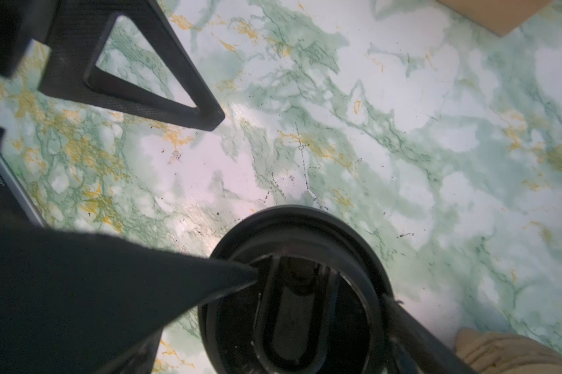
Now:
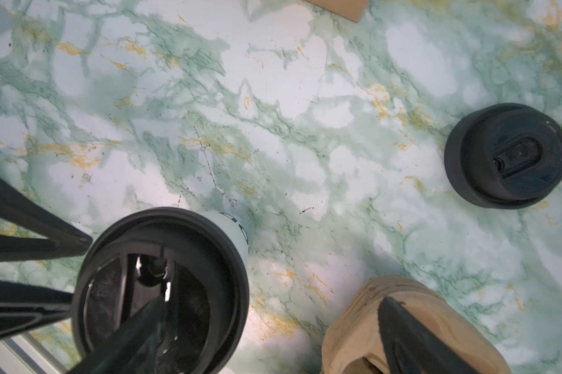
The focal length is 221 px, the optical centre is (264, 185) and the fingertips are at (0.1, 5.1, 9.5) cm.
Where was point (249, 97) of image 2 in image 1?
[361, 101]
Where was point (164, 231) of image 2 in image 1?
[320, 235]
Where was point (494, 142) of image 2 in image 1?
out of view
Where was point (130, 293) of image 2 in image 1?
[277, 299]
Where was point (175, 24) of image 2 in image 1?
[294, 12]
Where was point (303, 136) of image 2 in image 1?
[415, 153]
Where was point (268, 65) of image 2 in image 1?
[388, 70]
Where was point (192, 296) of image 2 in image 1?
[347, 317]
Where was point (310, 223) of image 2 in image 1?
[406, 250]
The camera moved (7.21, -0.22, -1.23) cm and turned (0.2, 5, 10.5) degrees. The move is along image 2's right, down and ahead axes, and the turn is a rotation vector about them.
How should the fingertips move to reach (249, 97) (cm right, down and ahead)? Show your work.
In image 1: (361, 101)
Lens distortion: small
Without the rotation = (361, 101) rotated by (-0.2, -5, -10.5) degrees = (323, 90)
Parallax in x = 323 - 249 = 74 px
Pixels from centre = 323 - 264 = 59 px
Depth = (focal length × move right - pixels from centre × move ahead) / parallax = (221 × 7.21 - 59 × (-1.23)) / 74 = (1593.41 - (-72.57)) / 74 = 1665.98 / 74 = 22.5 cm
Right of the camera ≈ -1.6 cm
Down from the camera ≈ -8.4 cm
From the fingertips = (right, down, depth) - fingertips = (-1.6, -8.4, 22.5) - (0.1, 5.1, 9.5) = (-1.7, -13.5, 13.0) cm
Between the fingers? no
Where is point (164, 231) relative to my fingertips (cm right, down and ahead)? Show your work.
In image 1: (320, 235)
Lens distortion: small
Without the rotation = (320, 235) rotated by (-0.2, -5, -10.5) degrees = (308, 226)
Parallax in x = 308 - 164 = 144 px
Pixels from centre = 308 - 264 = 44 px
Depth = (focal length × move right - pixels from centre × move ahead) / parallax = (221 × 7.21 - 44 × (-1.23)) / 144 = (1593.41 - (-54.12)) / 144 = 1647.53 / 144 = 11.4 cm
Right of the camera ≈ -5.2 cm
Down from the camera ≈ 2.2 cm
From the fingertips = (right, down, depth) - fingertips = (-5.2, 2.2, 11.4) - (0.1, 5.1, 9.5) = (-5.3, -2.9, 1.9) cm
Between the fingers? no
